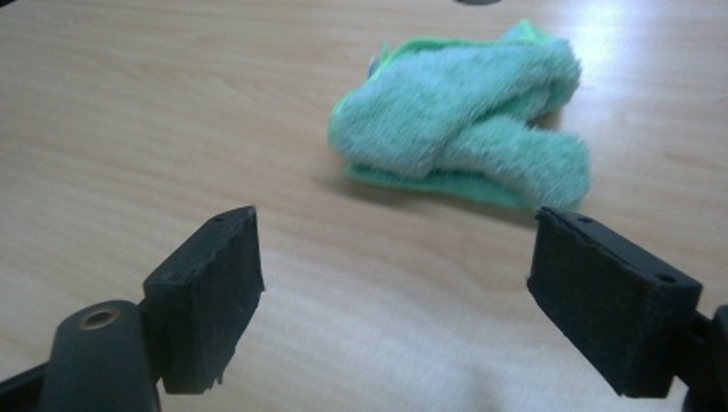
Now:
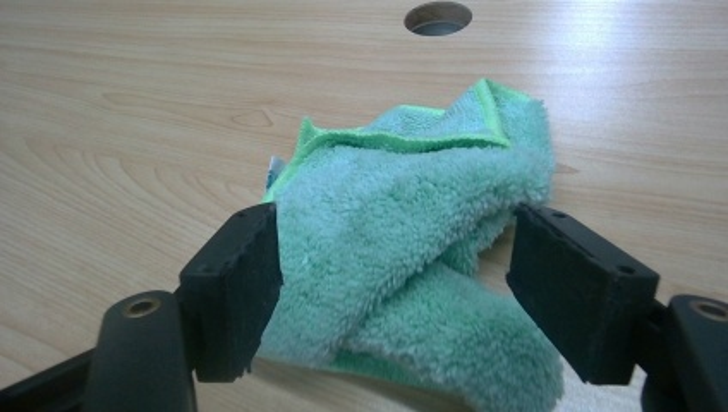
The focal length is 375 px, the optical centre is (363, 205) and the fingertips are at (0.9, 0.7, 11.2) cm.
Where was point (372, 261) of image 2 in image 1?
[464, 97]
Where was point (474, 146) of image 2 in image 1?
[524, 45]
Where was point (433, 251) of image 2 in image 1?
[505, 92]
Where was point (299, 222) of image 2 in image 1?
[410, 77]
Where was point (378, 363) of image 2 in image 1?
[462, 173]
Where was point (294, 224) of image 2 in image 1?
[406, 79]
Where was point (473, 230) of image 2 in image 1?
[527, 92]
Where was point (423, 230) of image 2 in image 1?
[498, 79]
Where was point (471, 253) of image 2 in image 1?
[523, 115]
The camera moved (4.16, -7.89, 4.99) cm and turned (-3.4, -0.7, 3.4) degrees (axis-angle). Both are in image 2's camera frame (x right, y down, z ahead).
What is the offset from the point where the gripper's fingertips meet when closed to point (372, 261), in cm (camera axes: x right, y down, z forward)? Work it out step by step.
In image 1: (464, 97)
Lens distortion: small
With the camera's turn undone = (464, 97) rotated by (3.4, 0.7, -3.4) degrees = (464, 66)
Parallax in y = 66 − 261 = -195 px
Pixels from centre = 66 − 205 = -139 px
Depth = (focal length × move down − pixels from centre × move ahead) ÷ parallax = (375 × (-7.89) − (-139) × 4.99) ÷ (-195) = (-2958.75 − (-693.61)) ÷ (-195) = -2265.14 ÷ (-195) = 11.6 cm
Right of the camera = (x − centre x) × depth ÷ focal length = (372 − 363) × 11.6 ÷ 375 = 0.3 cm
Down from the camera = (y − centre y) × depth ÷ focal length = (261 − 205) × 11.6 ÷ 375 = 1.7 cm
Offset = (right, down, depth) − fingertips = (0.3, 1.7, 11.6) − (0.9, 0.7, 11.2) = (-0.6, 1.0, 0.4) cm
Between the fingers? maybe
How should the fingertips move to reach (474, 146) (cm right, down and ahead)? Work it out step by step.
In image 1: (524, 45)
Lens distortion: small
With the camera's turn undone = (524, 45) rotated by (3.4, 0.7, -3.4) degrees = (523, 7)
Parallax in y = 7 − 146 = -139 px
Pixels from centre = 7 − 205 = -198 px
Depth = (focal length × move down − pixels from centre × move ahead) ÷ parallax = (375 × (-7.89) − (-198) × 4.99) ÷ (-139) = (-2958.75 − (-988.02)) ÷ (-139) = -1970.73 ÷ (-139) = 14.2 cm
Right of the camera = (x − centre x) × depth ÷ focal length = (474 − 363) × 14.2 ÷ 375 = 4.2 cm
Down from the camera = (y − centre y) × depth ÷ focal length = (146 − 205) × 14.2 ÷ 375 = -2.2 cm
Offset = (right, down, depth) − fingertips = (4.2, -2.2, 14.2) − (0.9, 0.7, 11.2) = (3.3, -2.9, 3.0) cm
Between the fingers? no
